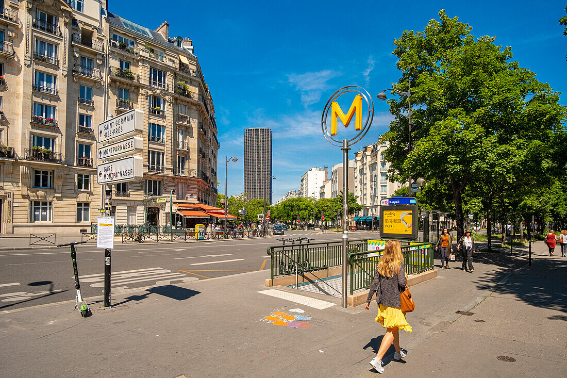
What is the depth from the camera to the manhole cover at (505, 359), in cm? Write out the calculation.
Opposite edges: (496, 357), (515, 360)
Actual size across the view ≈ 28.1 cm
Size in pixels = sqrt((515 - 496)^2 + (360 - 357)^2) = 19 px
Focal length ≈ 340 px
Depth = focal length * actual size / size in pixels = 340 * 28.1 / 19 = 502.8 cm
